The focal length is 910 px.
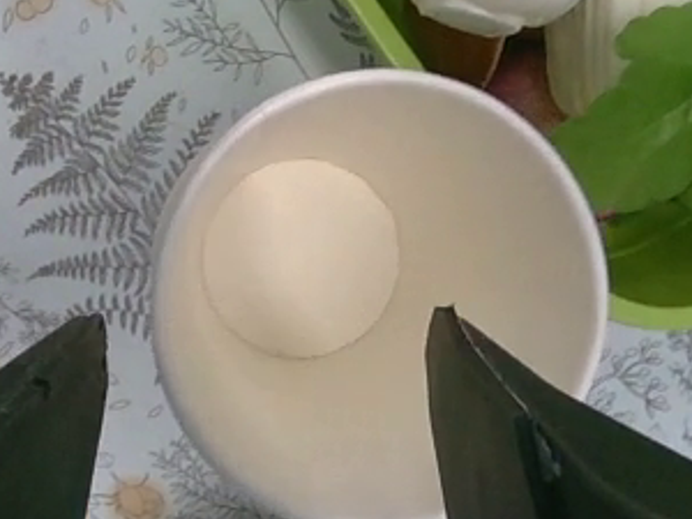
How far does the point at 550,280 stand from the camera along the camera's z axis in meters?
0.194

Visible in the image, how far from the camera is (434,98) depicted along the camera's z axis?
7.02 inches

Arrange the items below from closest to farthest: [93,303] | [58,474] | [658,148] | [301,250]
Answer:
[58,474] < [301,250] < [658,148] < [93,303]

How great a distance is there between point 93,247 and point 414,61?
0.503ft

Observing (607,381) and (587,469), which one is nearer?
(587,469)

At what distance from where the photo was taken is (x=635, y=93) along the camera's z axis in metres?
0.286

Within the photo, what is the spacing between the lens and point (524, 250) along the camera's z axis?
0.663 feet

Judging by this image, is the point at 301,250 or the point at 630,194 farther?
the point at 630,194

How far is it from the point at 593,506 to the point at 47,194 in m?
0.320

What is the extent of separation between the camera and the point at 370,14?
303mm

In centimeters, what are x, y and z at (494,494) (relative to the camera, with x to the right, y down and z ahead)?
(1.7, 2.7, 10.7)

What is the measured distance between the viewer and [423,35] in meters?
0.334

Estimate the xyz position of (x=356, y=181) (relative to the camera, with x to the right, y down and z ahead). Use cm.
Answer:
(0.3, -2.4, 27.2)

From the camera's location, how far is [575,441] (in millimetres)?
95

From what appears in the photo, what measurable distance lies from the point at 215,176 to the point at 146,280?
21.6 centimetres

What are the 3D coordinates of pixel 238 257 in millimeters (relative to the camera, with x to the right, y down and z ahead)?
(-32, -1, 267)

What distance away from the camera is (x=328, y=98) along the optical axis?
0.575ft

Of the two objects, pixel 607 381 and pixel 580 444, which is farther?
pixel 607 381

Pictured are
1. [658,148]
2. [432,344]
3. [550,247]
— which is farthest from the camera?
[658,148]

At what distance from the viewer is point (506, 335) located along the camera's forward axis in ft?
0.690

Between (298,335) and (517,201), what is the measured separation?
98mm

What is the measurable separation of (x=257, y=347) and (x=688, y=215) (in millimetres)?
224

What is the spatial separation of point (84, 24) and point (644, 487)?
327 millimetres
